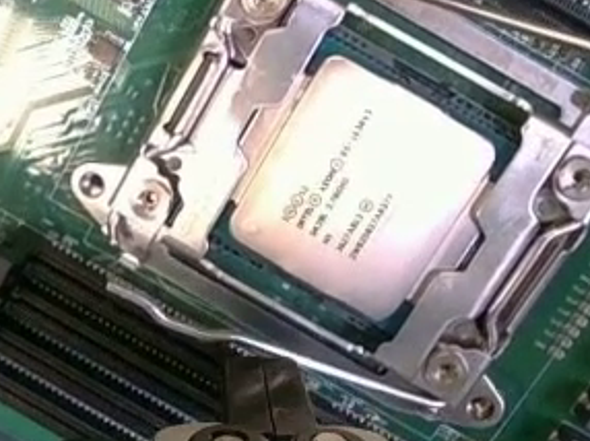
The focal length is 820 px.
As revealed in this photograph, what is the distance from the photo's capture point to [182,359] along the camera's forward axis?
175 millimetres

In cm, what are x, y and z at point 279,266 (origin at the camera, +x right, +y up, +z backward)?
(-0.3, -0.9, -16.7)

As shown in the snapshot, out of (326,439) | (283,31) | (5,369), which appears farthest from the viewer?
(5,369)

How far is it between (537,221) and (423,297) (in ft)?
0.085

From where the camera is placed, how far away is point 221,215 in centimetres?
16.3

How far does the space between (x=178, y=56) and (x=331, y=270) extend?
53mm

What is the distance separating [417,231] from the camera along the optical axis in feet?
0.530

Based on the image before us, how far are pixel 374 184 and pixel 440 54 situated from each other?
2.8 cm

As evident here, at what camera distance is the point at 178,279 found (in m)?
0.169

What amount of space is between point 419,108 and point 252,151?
33mm

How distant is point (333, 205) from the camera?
0.160 metres

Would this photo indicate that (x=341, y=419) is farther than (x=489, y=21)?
Yes

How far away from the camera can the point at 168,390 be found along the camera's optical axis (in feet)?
0.575

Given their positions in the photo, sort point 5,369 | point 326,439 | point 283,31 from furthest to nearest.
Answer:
point 5,369 → point 283,31 → point 326,439

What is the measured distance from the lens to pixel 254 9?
0.153m

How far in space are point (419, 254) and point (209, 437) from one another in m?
0.065

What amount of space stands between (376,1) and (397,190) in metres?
0.036

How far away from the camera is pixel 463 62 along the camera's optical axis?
158 millimetres

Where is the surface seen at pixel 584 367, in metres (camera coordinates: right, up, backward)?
(0.059, -0.030, -0.176)

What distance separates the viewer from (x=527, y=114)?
0.158m

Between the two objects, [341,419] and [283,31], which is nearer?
[283,31]

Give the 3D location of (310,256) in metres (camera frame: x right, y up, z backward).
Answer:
(0.003, -0.007, -0.163)

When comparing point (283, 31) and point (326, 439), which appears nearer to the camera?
point (326, 439)
